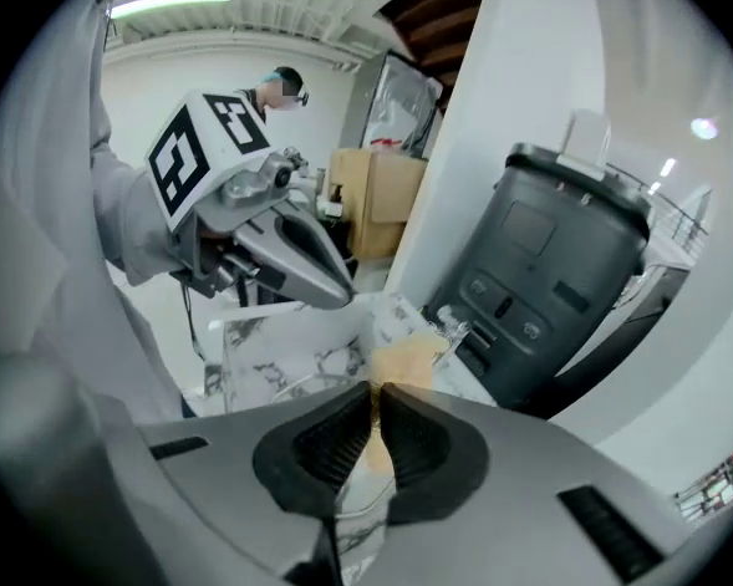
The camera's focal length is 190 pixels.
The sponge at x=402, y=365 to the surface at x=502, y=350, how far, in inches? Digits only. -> 25.9
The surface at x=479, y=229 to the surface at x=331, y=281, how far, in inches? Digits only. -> 27.5
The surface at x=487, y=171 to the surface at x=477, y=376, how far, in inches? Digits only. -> 36.0
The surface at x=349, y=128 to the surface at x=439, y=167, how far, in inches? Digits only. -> 52.8
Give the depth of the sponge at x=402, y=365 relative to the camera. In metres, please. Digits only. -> 0.113
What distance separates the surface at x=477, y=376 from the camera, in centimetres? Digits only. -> 64.6
